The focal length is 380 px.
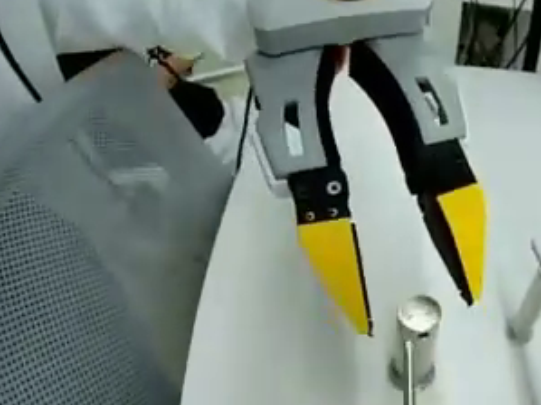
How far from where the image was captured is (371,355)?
0.202m

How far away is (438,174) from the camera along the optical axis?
144 mm

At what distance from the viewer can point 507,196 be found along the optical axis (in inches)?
11.04

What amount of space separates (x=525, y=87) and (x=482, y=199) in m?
0.439

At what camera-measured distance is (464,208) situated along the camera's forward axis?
138 millimetres

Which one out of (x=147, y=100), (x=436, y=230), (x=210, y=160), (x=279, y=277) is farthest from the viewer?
(x=210, y=160)

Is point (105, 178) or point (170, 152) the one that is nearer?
point (105, 178)

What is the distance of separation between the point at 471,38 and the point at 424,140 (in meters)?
2.080

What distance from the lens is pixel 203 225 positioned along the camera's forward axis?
1.101ft

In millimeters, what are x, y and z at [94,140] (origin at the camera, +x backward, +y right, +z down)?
(-269, -135, -52)

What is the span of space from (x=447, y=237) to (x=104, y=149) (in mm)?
247

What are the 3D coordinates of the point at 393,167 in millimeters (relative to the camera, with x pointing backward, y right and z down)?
(-335, 109, -34)

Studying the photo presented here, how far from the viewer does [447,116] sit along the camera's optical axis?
150 millimetres

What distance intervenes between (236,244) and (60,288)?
0.138 m

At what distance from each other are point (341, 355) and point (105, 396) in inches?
5.97

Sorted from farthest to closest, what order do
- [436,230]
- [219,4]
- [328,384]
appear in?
[219,4]
[328,384]
[436,230]

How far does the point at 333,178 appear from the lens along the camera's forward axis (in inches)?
5.84

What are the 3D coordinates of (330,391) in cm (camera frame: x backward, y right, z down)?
(-19.1, 2.9, 10.3)

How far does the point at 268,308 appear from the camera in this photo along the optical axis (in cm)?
24.5

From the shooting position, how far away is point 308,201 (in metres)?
0.148

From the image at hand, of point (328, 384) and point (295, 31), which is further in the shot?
point (328, 384)

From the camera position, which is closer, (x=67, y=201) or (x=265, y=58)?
(x=265, y=58)

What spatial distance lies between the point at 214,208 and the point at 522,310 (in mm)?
263
